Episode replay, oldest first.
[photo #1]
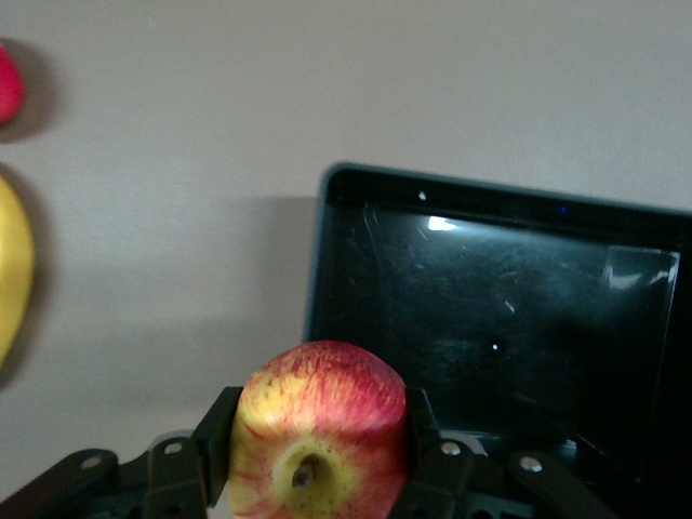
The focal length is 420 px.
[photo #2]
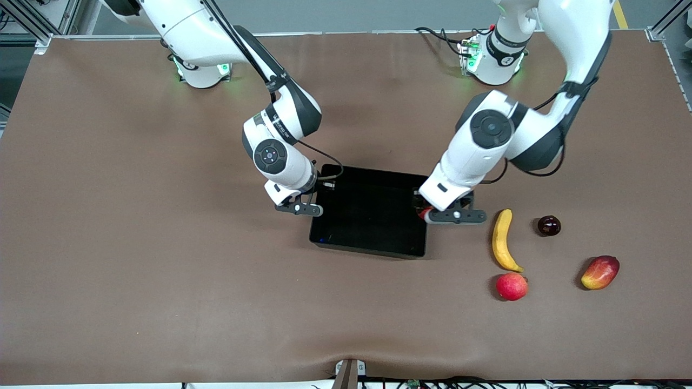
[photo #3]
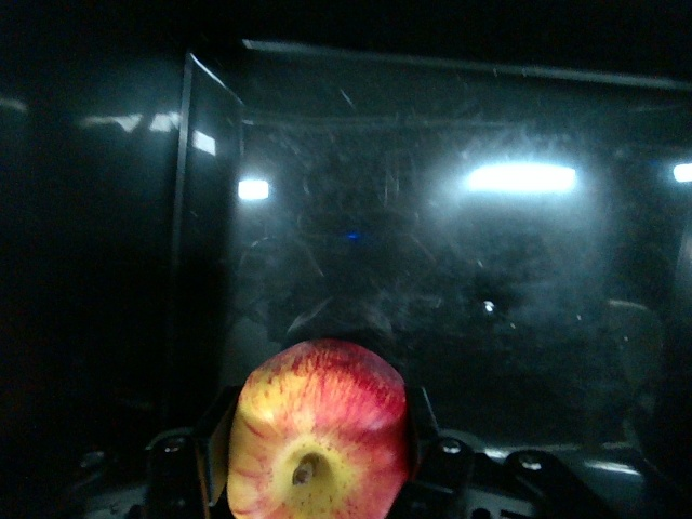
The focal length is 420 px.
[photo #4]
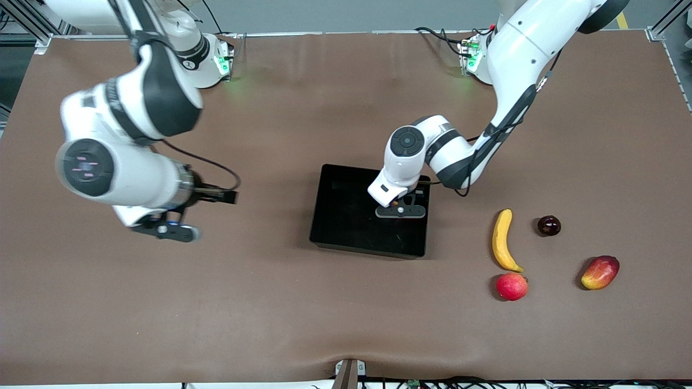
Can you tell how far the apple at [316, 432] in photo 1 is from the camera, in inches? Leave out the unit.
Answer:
5
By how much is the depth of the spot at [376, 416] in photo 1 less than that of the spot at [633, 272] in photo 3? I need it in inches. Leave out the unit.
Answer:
2
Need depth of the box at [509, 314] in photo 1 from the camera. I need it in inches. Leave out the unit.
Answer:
14
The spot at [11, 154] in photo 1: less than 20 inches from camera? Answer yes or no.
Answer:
Yes.
